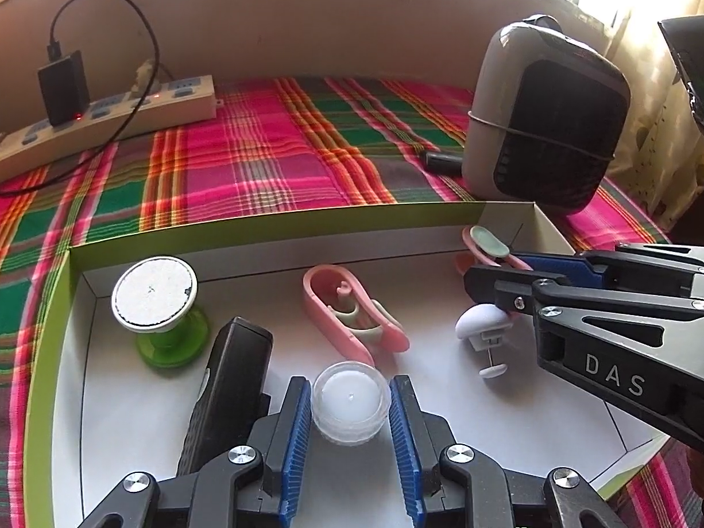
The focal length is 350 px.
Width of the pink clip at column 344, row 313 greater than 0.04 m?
No

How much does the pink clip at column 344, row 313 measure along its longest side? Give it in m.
0.041 m

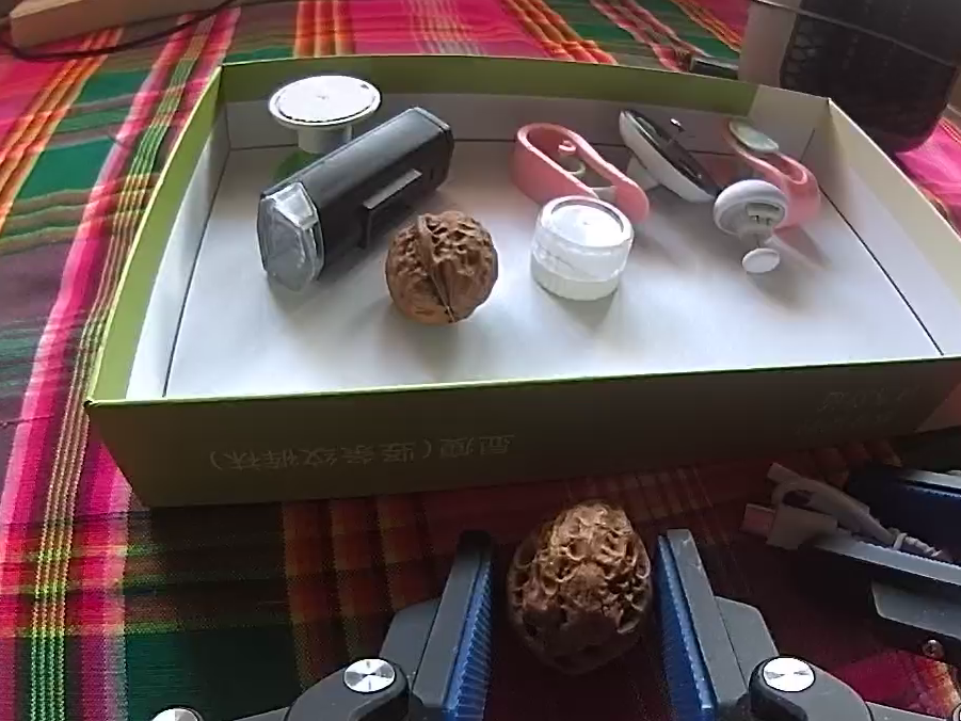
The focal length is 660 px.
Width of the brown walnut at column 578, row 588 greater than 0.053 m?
No

